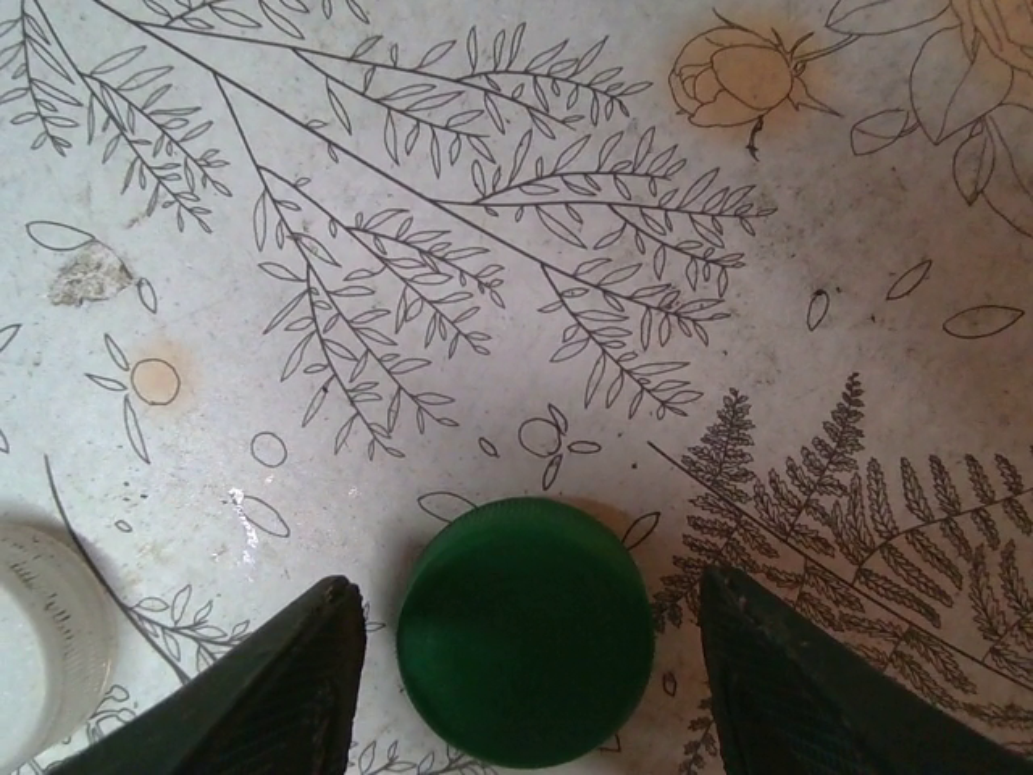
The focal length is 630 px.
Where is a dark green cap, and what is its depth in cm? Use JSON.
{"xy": [525, 630], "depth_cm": 9.4}
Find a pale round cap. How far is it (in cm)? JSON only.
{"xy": [41, 630], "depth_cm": 10.1}
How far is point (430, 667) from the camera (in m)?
0.095
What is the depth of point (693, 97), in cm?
9.9
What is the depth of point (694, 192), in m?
0.100
